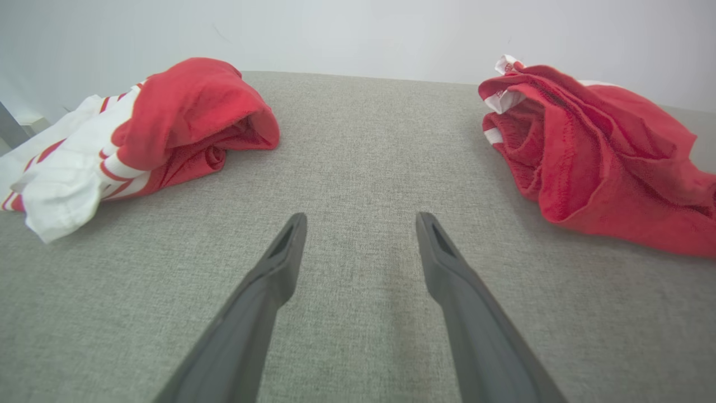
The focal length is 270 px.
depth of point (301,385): 12.0 cm
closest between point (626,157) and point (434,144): Point (626,157)
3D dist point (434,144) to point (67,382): 27.0 cm
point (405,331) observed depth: 13.4 cm
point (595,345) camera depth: 13.1 cm
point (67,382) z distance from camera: 11.4 cm
